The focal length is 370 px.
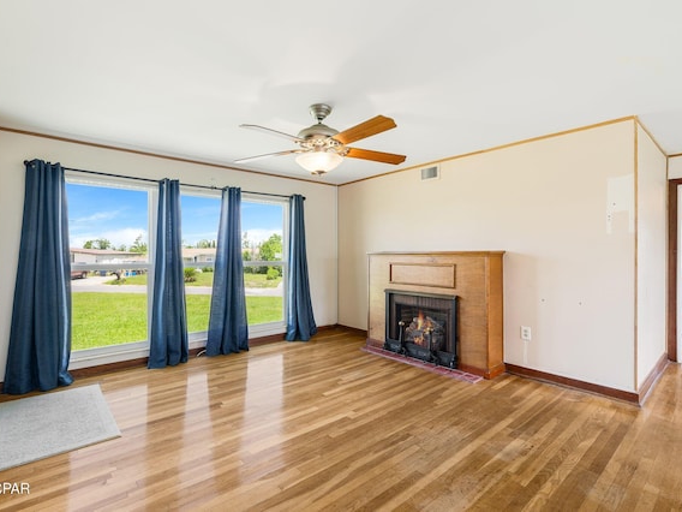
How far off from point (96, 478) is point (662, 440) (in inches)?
144

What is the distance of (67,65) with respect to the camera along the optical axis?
2.23m

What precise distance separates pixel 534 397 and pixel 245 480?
260cm

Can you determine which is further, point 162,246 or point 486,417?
point 162,246

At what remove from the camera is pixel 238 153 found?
4171mm

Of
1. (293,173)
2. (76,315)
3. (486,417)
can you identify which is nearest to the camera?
(486,417)

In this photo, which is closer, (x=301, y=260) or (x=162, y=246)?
(x=162, y=246)

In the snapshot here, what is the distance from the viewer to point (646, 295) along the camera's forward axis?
11.3 ft

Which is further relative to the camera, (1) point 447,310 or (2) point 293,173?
(2) point 293,173

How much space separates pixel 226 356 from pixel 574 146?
4.39 metres

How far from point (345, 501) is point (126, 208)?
12.5 ft

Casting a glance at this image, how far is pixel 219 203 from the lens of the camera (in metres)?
4.77

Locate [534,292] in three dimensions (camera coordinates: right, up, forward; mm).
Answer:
(1953, -371, 3780)

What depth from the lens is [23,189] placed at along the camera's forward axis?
3.38 m

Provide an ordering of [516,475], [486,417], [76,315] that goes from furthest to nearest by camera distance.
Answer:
[76,315] > [486,417] > [516,475]

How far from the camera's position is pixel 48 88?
2533 mm

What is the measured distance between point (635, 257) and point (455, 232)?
1733 millimetres

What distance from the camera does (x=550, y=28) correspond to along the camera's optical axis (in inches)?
75.6

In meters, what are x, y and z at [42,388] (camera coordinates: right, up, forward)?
(-2.78, -1.23, 3.30)

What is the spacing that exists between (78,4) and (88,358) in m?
3.38

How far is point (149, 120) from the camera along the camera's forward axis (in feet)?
10.4

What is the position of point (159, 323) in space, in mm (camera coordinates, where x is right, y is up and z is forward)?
(-2052, -764, 4048)

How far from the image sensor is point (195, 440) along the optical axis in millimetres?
2489
